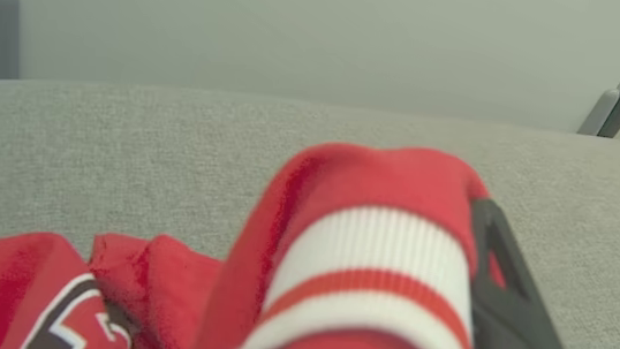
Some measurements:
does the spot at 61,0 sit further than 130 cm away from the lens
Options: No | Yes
No
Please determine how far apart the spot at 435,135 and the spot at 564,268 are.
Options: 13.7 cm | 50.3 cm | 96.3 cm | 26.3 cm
13.7 cm
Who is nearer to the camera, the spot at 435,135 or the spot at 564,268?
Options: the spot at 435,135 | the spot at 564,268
the spot at 564,268
